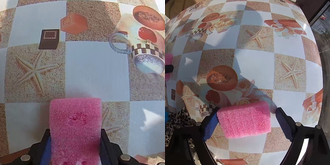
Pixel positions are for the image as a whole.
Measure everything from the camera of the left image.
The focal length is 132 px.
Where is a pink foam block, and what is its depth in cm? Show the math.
Position in the image: (75, 135)
Edge pixels: (51, 136), (100, 136)
Apparent size = 100 - 51 = 49 px
Real size: about 4.1 cm
Distance = focal length * real size / apparent size = 132 * 4.1 / 49 = 11.0 cm
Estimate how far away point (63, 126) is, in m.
0.10
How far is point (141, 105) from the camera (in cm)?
11.8
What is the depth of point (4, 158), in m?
0.11
